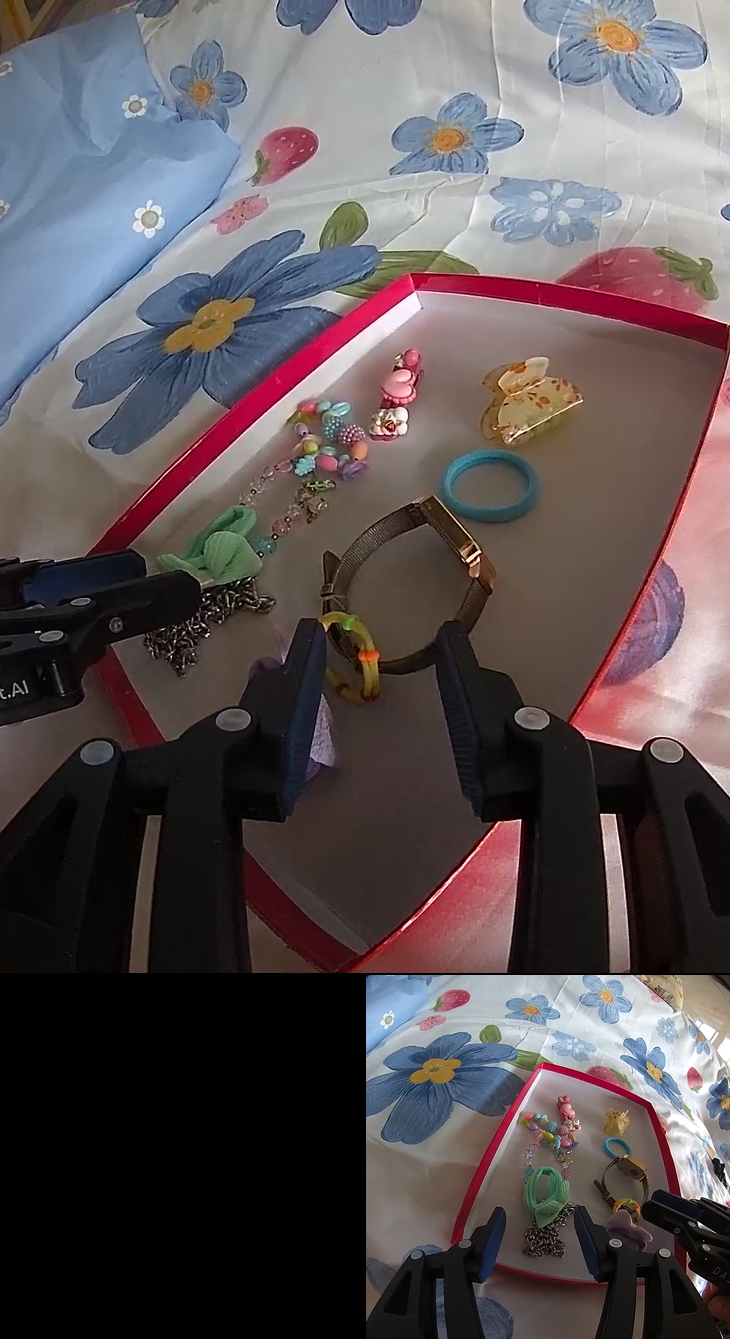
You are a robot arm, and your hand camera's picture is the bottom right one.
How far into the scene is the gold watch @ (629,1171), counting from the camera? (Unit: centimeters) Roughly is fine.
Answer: 18 cm.
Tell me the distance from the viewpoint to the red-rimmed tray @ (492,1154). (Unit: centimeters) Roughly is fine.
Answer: 15 cm.
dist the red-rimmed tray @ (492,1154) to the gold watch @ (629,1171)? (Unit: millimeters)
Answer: 149 mm.
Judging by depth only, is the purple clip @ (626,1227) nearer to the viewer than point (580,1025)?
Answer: Yes.
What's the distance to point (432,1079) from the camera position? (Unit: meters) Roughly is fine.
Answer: 0.19 m.
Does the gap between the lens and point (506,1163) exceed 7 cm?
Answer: Yes.
